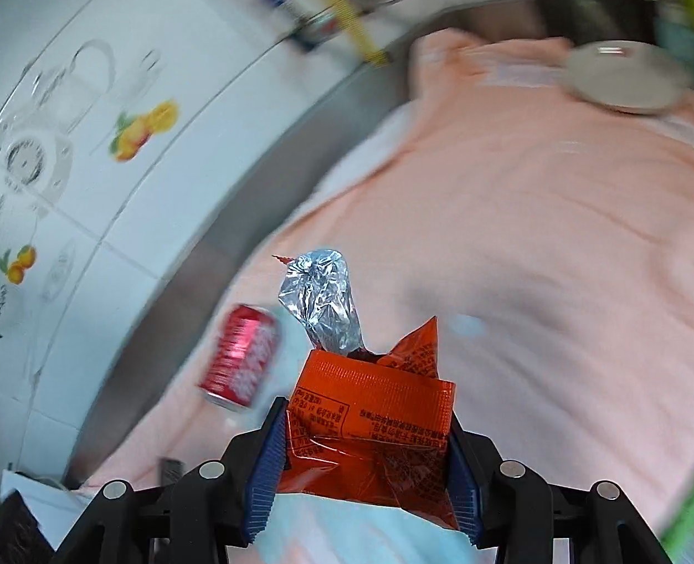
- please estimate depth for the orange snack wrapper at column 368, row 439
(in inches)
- About 3.7 inches.
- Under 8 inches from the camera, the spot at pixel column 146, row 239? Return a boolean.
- False
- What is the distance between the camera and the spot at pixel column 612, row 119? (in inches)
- About 10.3 inches.
